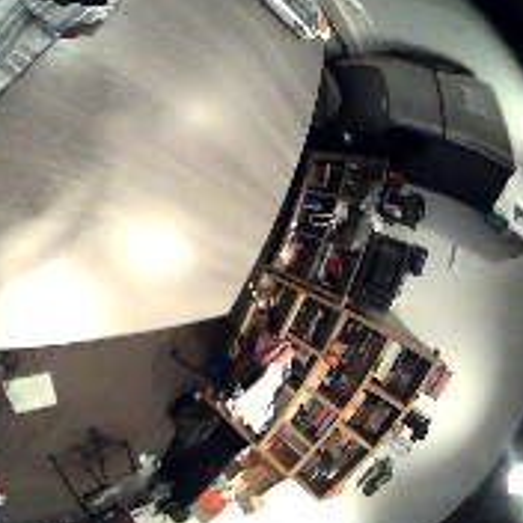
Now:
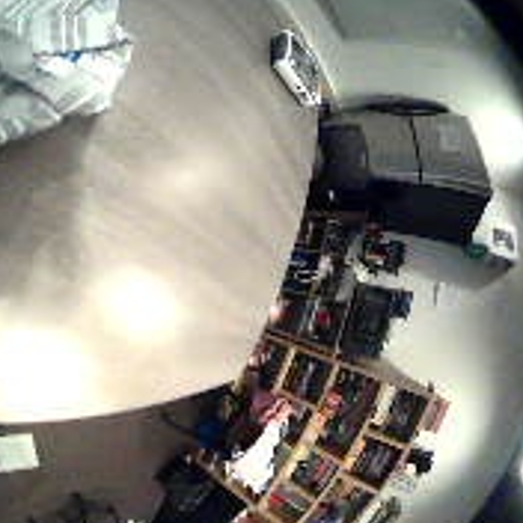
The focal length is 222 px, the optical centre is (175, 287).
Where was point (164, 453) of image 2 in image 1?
[175, 390]
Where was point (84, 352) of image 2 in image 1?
[72, 280]
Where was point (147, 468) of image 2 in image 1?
[159, 403]
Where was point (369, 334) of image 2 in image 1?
[380, 287]
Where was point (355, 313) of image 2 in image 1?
[367, 263]
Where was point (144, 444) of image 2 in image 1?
[156, 381]
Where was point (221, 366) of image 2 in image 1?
[216, 301]
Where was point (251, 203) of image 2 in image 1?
[239, 137]
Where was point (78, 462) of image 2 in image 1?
[95, 397]
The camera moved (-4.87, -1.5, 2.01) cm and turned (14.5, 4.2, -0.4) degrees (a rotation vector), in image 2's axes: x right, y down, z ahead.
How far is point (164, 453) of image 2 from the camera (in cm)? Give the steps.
In image 1: (175, 390)
Lens distortion: too large to triangulate
Depth ≈ 159.5 cm
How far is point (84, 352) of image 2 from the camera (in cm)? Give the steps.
In image 1: (72, 280)
Lens distortion: too large to triangulate
Depth ≈ 23.0 cm
